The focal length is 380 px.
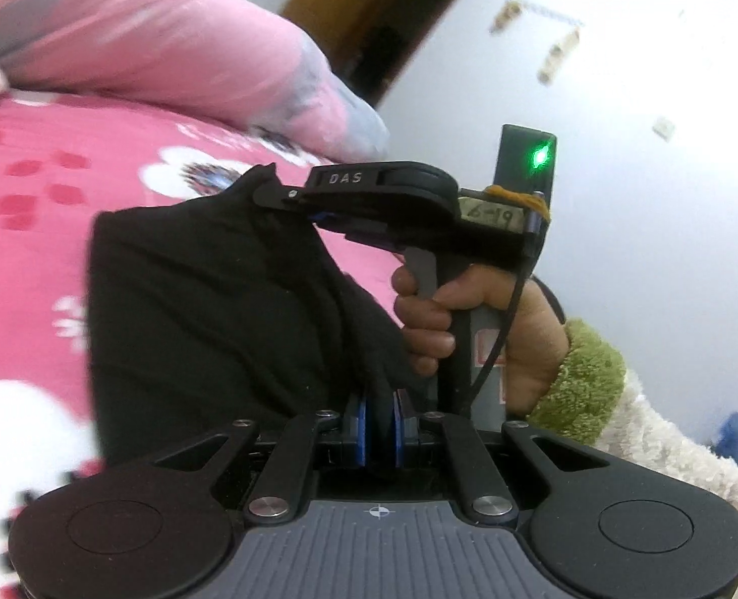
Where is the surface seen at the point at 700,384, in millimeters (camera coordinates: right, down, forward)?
(1232, 308, 978)

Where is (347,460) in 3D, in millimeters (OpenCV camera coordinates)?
(-6, 43, 96)

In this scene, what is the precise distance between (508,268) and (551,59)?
1795mm

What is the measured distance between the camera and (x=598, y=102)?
1.25m

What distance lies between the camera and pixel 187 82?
57.9 cm

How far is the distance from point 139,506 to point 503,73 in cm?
200.7

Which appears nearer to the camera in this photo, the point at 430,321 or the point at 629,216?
the point at 430,321

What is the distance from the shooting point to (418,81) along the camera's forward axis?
188.3 centimetres

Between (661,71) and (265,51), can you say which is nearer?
(265,51)

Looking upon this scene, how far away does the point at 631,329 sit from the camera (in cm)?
118.6

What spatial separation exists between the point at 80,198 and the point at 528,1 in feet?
7.16

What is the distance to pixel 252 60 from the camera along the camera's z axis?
0.63m

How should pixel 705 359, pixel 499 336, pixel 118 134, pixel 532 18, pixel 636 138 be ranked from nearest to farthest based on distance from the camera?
pixel 499 336 < pixel 118 134 < pixel 705 359 < pixel 636 138 < pixel 532 18

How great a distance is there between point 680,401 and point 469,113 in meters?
1.60

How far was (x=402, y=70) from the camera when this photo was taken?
1.96 meters

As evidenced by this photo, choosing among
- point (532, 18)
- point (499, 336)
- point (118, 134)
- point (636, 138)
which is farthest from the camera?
point (532, 18)

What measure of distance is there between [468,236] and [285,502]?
163 mm

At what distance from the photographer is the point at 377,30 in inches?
86.84

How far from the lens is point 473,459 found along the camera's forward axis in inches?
2.99

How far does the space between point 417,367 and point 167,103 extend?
2.378 feet

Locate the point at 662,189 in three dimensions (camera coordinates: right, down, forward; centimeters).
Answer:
(112.6, -43.7, 109.5)

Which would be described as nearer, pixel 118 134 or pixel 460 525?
pixel 460 525

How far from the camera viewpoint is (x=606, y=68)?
3.940ft
